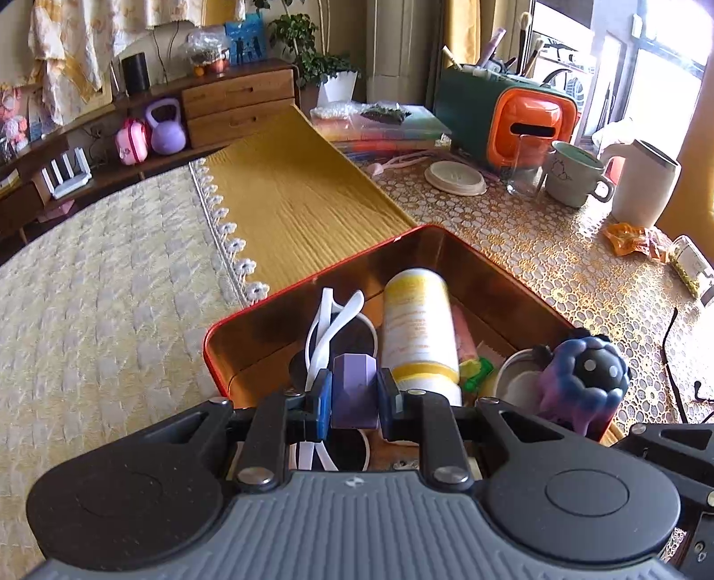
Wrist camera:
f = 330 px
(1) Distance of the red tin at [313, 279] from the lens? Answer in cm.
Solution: 19.6 centimetres.
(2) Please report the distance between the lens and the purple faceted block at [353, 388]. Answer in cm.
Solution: 14.0 centimetres.
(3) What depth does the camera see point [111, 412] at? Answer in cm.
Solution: 19.1 centimetres.
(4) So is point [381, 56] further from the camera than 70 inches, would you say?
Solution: No.
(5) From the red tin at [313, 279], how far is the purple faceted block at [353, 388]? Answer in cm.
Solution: 7.9 centimetres.
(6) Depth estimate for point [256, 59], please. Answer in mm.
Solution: 1349 millimetres.
